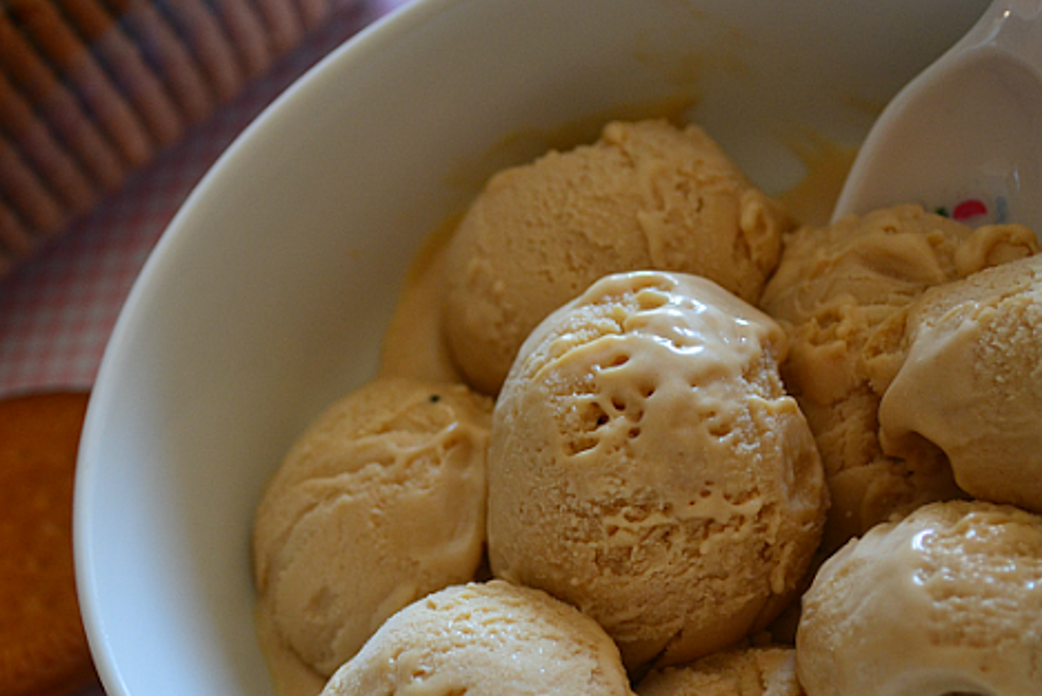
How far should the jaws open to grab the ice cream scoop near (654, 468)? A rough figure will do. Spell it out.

Four centimetres

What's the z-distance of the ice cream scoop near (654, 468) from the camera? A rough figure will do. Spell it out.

Twenty-two centimetres

